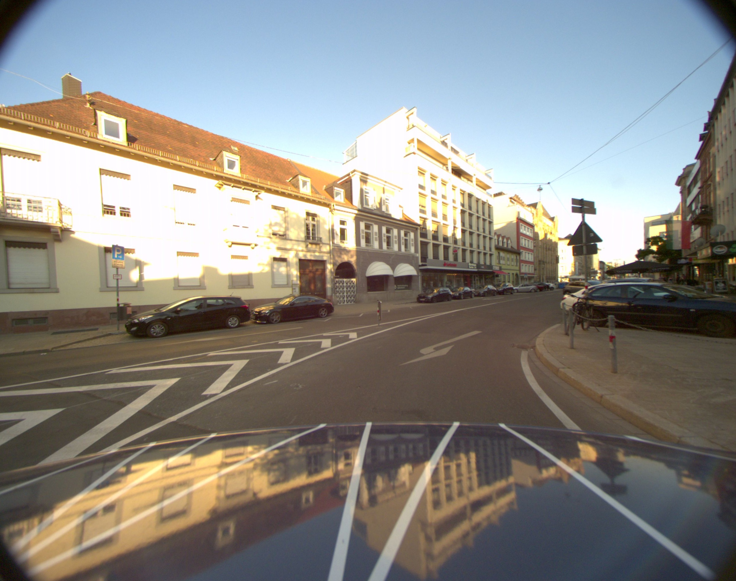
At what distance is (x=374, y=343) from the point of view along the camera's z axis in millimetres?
8024

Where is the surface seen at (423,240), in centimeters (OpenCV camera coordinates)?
(636, -618, 3041)

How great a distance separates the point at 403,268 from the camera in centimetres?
2658

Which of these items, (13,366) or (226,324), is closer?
(13,366)

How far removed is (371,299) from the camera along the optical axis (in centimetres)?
2422

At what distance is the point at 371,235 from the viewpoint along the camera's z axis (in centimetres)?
2450

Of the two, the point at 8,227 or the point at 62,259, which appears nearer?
the point at 8,227

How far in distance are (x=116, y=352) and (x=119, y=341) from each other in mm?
2275

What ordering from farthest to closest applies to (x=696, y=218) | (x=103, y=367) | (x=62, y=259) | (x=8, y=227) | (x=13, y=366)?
1. (x=696, y=218)
2. (x=62, y=259)
3. (x=8, y=227)
4. (x=13, y=366)
5. (x=103, y=367)

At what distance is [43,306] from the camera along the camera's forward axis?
1071 centimetres

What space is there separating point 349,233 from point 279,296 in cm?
834

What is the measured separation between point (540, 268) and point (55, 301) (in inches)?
3184

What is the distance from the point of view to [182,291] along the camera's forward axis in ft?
45.9

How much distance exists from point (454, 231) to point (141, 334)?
117ft

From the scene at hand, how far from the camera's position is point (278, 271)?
18.1 meters

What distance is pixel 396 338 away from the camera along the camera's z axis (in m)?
8.58

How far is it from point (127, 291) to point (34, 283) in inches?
111

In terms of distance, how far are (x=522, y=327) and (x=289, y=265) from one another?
1474 cm

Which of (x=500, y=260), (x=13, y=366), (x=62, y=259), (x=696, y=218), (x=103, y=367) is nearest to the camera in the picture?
(x=103, y=367)

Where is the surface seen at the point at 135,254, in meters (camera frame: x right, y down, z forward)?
(-11.47, -1.92, 12.68)

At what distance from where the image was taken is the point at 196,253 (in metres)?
14.5

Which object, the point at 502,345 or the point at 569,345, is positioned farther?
the point at 502,345

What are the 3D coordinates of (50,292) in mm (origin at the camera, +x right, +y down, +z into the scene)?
(-13317, -49, 10809)
